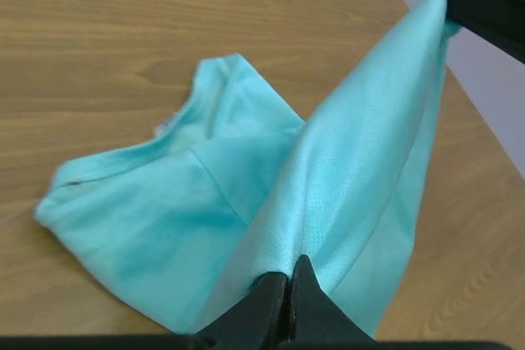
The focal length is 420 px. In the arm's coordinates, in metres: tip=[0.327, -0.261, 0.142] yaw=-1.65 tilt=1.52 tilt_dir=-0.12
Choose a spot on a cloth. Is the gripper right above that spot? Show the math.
Cloth: pixel (329, 196)
Where the gripper would land: (292, 264)
Offset right in the picture ≈ 0.010 m
Offset up in the picture ≈ 0.027 m
Picture right, in the arm's axes = (cos(yaw), sin(yaw)) = (cos(-1.65), sin(-1.65)) = (-0.079, -0.997)
Picture up, in the arm's axes = (-sin(yaw), cos(yaw)) = (0.997, -0.079)
Move = offset right × picture right + offset up × picture up = 0.010 × (-0.079, -0.997) + 0.027 × (0.997, -0.079) = (0.026, -0.012) m
Goal = tip + move = (0.327, -0.261) + (0.026, -0.012) = (0.353, -0.273) m
Distance to move = √(0.026² + (-0.012)²) = 0.029 m
Lined up (within 0.02 m)? 0.029 ≥ 0.02, so no
